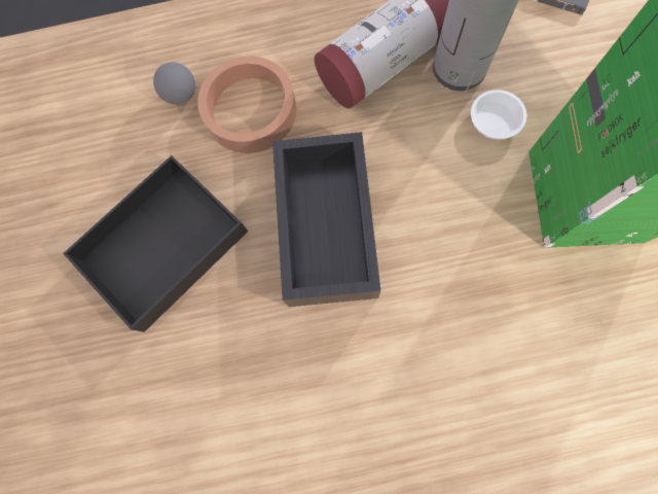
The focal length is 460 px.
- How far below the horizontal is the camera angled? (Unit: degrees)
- 75°
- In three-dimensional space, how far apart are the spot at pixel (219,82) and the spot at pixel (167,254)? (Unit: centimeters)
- 17.8 centimetres
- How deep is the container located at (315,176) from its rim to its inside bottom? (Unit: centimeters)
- 3.2 centimetres
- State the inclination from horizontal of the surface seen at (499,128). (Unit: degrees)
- 0°
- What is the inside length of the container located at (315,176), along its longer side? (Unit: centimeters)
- 12.5 centimetres
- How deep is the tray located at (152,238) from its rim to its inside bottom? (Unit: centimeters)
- 2.4 centimetres
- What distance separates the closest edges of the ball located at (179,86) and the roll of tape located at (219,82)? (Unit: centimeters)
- 0.9 centimetres
